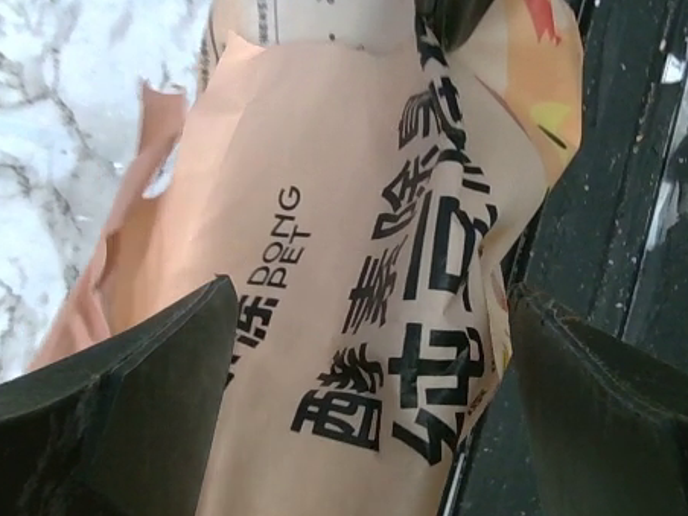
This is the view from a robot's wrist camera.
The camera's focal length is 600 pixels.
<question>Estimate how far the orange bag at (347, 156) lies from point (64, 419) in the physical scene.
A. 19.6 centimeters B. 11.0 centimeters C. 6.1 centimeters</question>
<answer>B</answer>
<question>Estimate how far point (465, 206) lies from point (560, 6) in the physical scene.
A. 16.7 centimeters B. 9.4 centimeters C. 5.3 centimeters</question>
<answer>B</answer>
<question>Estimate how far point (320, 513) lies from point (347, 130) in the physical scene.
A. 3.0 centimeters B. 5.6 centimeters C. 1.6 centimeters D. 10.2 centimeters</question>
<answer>D</answer>
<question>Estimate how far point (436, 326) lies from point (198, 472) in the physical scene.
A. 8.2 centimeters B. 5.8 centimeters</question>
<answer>B</answer>
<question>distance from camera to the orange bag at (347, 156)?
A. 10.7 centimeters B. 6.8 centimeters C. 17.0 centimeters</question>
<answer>C</answer>
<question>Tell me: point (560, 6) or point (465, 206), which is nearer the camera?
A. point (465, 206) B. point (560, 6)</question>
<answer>A</answer>
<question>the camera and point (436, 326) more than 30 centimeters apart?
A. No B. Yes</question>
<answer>A</answer>
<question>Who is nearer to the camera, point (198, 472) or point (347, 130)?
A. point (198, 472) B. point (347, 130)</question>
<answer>A</answer>
